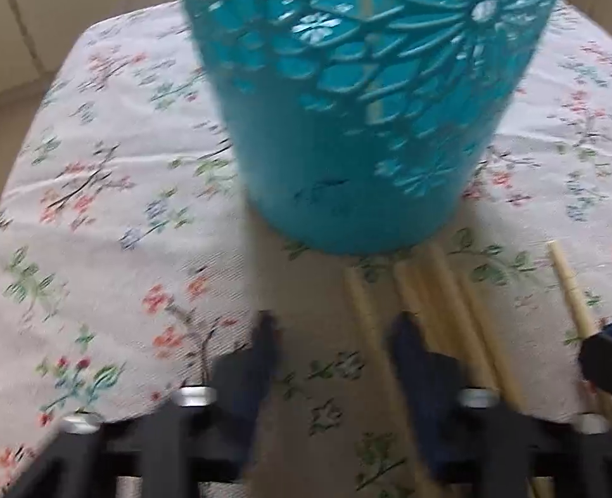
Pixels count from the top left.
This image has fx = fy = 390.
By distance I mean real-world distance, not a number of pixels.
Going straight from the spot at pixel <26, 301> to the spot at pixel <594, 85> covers 366mm.
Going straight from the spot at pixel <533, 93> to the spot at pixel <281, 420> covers 230mm.
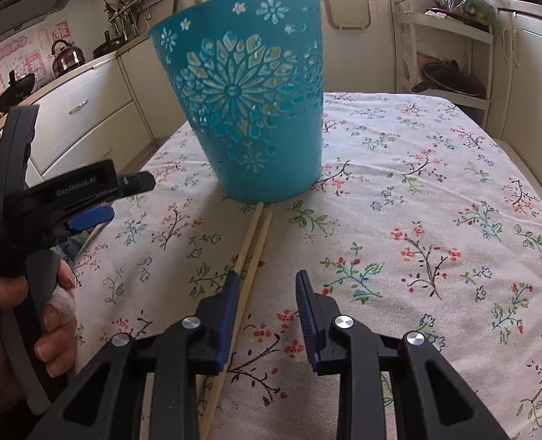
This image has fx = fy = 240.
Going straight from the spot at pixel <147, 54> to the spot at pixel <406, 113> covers 1351mm.
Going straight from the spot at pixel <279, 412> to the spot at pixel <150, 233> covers 180mm.
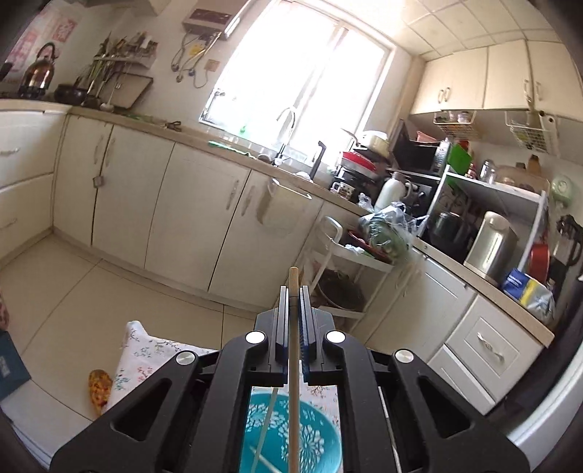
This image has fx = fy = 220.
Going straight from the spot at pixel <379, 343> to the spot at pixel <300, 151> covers 1307mm.
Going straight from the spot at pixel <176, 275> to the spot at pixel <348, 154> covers 1190mm.
